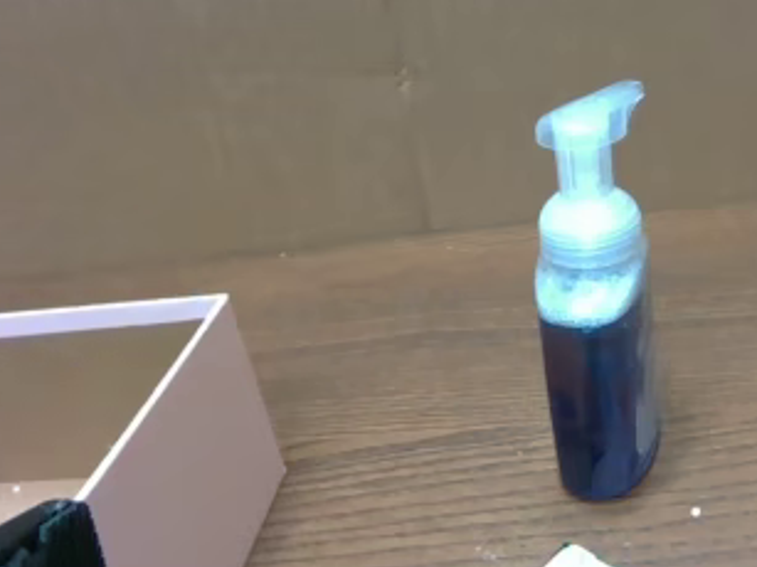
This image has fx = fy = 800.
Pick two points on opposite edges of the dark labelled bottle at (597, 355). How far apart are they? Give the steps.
True span: about 17.1 cm
Opposite edges: (584, 99), (605, 498)
Span in pixels = sqrt((605 - 584)^2 + (498 - 99)^2) = 400 px
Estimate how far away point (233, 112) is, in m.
0.617
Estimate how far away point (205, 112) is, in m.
0.619
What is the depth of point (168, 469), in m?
0.297
